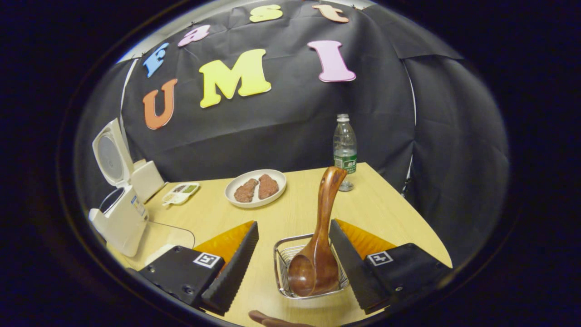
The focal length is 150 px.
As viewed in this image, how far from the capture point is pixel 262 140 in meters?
0.599

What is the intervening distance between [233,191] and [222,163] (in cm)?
27.1

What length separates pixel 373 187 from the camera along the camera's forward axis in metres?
0.360

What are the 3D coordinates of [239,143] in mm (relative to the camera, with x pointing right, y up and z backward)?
(-222, 112, -601)

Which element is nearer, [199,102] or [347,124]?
[347,124]

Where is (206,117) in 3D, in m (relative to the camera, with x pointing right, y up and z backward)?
(-0.387, 0.256, -0.552)

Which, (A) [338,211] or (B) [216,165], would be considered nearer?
(A) [338,211]

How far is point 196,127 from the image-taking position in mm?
562

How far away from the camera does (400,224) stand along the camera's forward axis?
0.690 ft

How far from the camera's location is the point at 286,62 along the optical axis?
471 millimetres

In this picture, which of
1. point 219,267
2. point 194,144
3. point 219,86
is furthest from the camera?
point 194,144

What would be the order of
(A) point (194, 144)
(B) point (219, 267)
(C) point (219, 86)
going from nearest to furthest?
(B) point (219, 267) < (C) point (219, 86) < (A) point (194, 144)

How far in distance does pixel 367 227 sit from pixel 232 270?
0.260 metres

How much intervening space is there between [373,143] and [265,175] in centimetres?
53.4

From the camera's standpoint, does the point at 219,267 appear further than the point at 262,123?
No

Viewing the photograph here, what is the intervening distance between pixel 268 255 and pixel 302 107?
56.7cm

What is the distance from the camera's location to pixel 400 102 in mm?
507

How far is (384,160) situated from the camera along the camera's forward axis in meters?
0.659

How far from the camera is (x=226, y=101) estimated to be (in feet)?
1.754

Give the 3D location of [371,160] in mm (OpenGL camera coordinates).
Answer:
(413, 36, -657)

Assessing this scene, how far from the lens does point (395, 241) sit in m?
0.176

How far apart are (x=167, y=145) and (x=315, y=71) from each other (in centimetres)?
83.4

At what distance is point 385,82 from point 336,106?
0.326 meters
